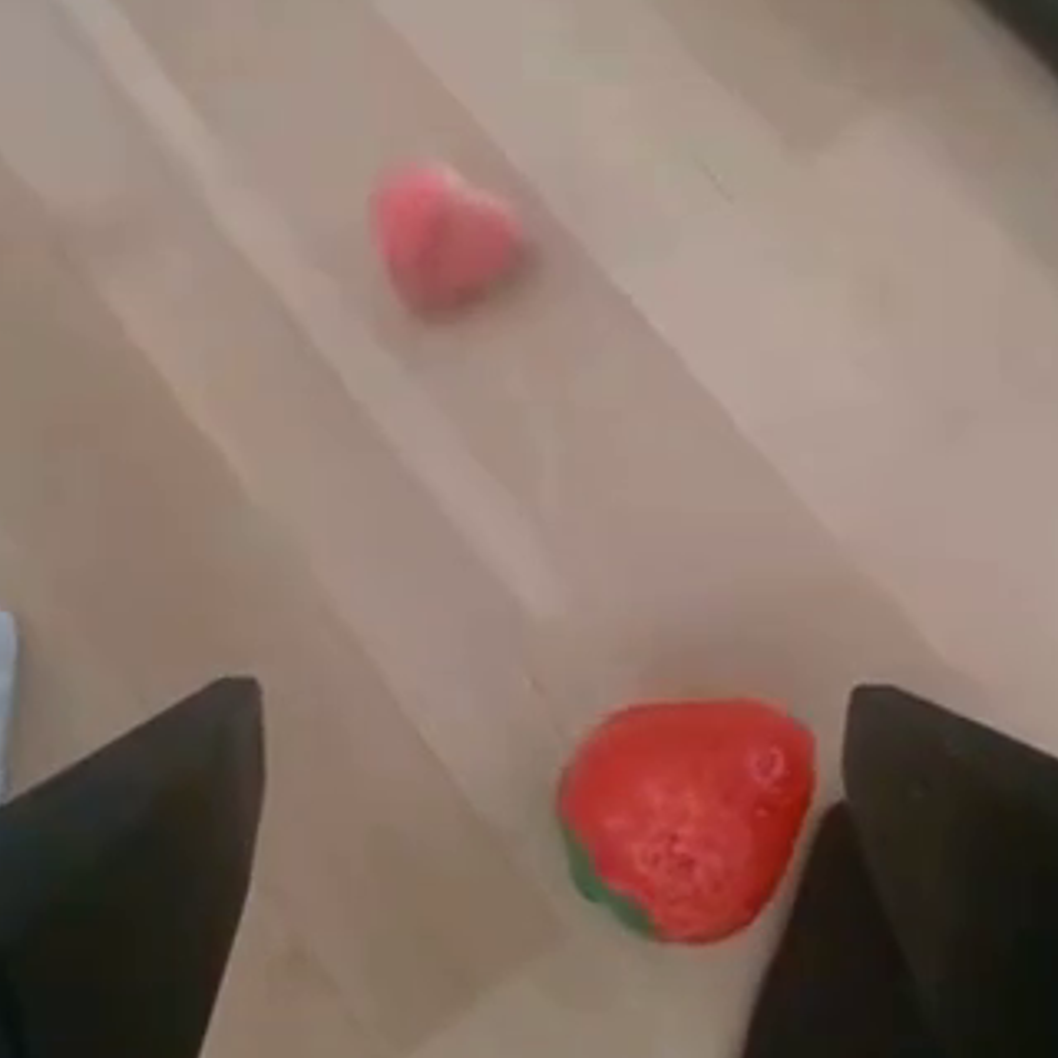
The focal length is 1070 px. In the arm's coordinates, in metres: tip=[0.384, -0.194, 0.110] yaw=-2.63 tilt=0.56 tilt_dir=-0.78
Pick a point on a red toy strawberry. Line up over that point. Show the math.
Red toy strawberry: at (686, 791)
Where the gripper would land: (605, 748)
Gap right in the image ≈ 0.014 m
Gap up in the image ≈ -0.007 m
Image right, in the arm's axes = (cos(yaw), sin(yaw)) = (cos(-2.63), sin(-2.63)) = (-0.872, -0.490)
Image up, in the arm's axes = (-sin(yaw), cos(yaw)) = (0.490, -0.872)
Move = gap right × image right + gap up × image up = 0.014 × (-0.872, -0.490) + (-0.007) × (0.490, -0.872) = (-0.016, -0.001) m
New position = tip + move = (0.384, -0.194) + (-0.016, -0.001) = (0.368, -0.195) m
Length of the move = √((-0.016)² + (-0.001)²) = 0.016 m
Lined up before moving (within 0.02 m)? 0.016 < 0.02, so yes
